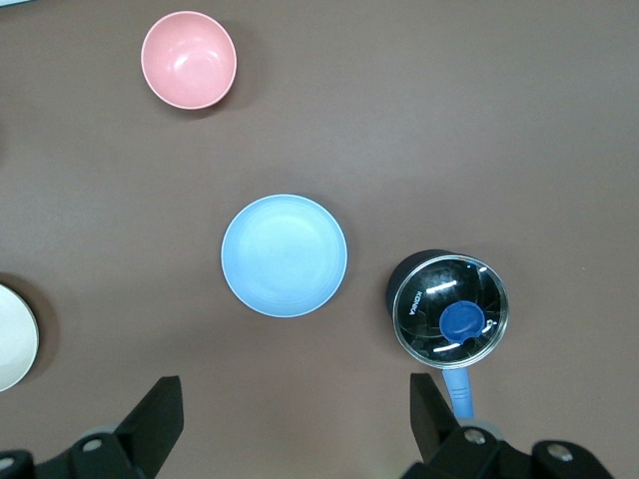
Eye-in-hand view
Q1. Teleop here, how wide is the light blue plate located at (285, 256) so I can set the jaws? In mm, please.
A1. Approximately 199 millimetres.

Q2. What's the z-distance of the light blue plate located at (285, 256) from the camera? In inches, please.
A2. Around 25.1 inches.

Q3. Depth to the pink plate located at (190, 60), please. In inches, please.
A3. The depth is 22.8 inches.

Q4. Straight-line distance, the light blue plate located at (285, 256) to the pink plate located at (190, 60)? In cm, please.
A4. Close to 33.5 centimetres.

